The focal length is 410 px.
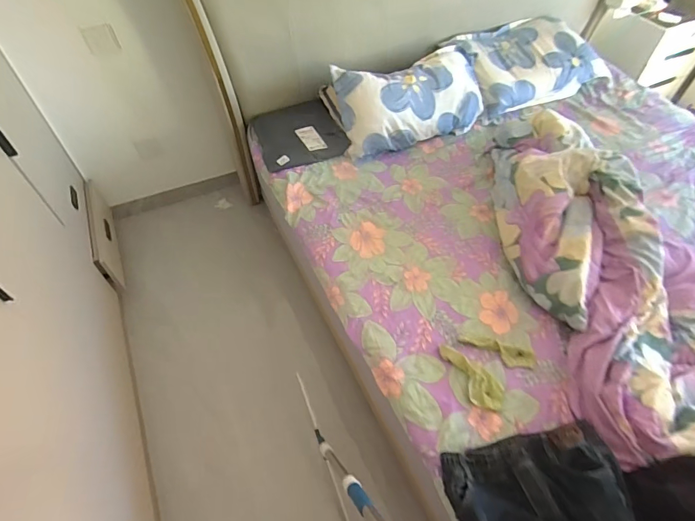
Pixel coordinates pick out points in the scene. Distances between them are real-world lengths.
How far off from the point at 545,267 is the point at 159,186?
162.7 cm

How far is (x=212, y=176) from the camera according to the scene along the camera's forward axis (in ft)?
6.348

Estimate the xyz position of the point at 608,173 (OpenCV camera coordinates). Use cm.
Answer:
(71.8, -23.9, 112.9)

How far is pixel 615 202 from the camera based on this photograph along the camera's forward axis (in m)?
1.097

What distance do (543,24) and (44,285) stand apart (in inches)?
83.84

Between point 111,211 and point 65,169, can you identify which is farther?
point 111,211

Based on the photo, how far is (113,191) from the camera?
1786 millimetres

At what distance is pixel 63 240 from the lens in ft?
4.082

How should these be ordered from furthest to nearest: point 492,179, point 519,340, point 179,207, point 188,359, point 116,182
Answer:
point 179,207 → point 116,182 → point 188,359 → point 492,179 → point 519,340

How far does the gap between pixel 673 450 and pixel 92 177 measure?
6.794ft

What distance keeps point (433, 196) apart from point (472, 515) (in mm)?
943

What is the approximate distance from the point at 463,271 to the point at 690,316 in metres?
0.563

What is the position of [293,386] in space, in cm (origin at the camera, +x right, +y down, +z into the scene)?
(-20.1, 46.9, 152.5)

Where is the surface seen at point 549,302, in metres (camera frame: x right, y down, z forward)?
(0.535, 0.110, 1.084)

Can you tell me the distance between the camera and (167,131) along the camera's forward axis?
5.809ft

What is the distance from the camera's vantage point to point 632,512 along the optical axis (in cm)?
76.7

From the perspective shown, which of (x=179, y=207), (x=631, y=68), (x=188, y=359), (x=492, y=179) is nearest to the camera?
(x=492, y=179)

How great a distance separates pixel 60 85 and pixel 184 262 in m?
0.863

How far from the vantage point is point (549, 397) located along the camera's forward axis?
0.972 meters

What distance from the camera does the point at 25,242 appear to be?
1100mm

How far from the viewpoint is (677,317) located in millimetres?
1045

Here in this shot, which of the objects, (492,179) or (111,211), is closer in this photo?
(492,179)

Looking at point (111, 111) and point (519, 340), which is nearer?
point (519, 340)
